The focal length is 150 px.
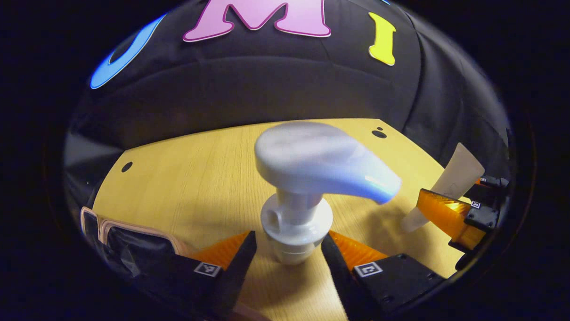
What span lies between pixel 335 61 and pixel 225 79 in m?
0.306

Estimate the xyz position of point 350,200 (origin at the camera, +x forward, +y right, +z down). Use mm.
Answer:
(243, 115, 80)

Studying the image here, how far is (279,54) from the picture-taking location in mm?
295

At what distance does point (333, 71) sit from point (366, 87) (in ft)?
0.511

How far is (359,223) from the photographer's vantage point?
0.205 metres

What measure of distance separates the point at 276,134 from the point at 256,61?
356 mm

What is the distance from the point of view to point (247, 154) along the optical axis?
1.168ft

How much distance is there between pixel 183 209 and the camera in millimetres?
216

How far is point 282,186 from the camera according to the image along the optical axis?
0.062 meters

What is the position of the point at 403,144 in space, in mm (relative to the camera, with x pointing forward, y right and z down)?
(410, 409, -70)

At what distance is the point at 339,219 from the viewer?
0.214 m

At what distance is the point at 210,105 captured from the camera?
0.364 metres

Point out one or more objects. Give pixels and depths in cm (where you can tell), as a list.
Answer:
- white pump bottle [297,218]: 8.6 cm
- suitcase [129,230]
- wooden table [200,181]: 27.9 cm

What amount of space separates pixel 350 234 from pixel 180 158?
429 millimetres

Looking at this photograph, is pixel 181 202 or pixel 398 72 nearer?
pixel 181 202

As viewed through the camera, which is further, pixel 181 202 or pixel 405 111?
pixel 405 111

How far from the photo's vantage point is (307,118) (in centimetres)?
48.5

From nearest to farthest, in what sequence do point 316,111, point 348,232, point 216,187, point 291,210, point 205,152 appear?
point 291,210 → point 348,232 → point 216,187 → point 205,152 → point 316,111
